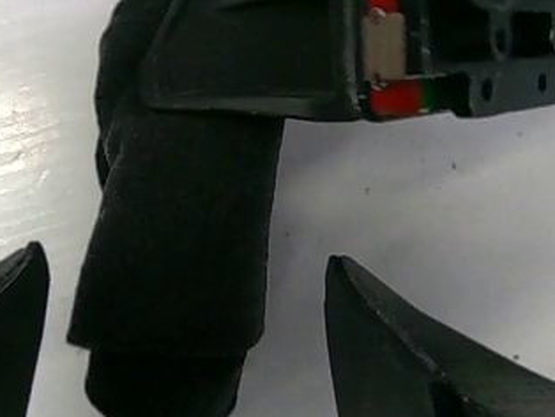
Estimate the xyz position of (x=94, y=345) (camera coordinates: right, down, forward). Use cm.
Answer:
(-4.2, 3.2, 15.8)

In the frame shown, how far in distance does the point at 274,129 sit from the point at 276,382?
0.085m

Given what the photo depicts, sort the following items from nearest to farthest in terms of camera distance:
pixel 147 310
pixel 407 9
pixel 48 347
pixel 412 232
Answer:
pixel 407 9 → pixel 147 310 → pixel 48 347 → pixel 412 232

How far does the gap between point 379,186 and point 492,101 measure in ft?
0.356

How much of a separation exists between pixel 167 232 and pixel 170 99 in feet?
0.103

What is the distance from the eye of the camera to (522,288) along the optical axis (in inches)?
8.96

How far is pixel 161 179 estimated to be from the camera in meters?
0.160

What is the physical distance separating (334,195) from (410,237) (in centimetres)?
2.8

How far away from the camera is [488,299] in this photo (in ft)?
0.739

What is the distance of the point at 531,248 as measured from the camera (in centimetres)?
22.8

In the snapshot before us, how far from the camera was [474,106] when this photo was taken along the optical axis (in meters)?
0.106

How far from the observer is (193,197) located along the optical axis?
0.159 meters

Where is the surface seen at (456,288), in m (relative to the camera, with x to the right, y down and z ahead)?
(0.056, 0.025, 0.223)

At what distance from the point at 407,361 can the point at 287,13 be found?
0.073m

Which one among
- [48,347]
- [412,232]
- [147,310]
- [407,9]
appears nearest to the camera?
[407,9]

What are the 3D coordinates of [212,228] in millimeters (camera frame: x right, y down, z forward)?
(-15, 5, 159)

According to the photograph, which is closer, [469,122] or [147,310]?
[147,310]

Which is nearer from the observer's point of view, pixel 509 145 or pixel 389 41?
pixel 389 41

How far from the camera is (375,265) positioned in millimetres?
218

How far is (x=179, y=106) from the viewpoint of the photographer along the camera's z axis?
16.0 cm

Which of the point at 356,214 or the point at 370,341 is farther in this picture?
the point at 356,214

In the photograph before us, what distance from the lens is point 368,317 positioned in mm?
113

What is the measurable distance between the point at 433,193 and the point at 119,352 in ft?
0.370
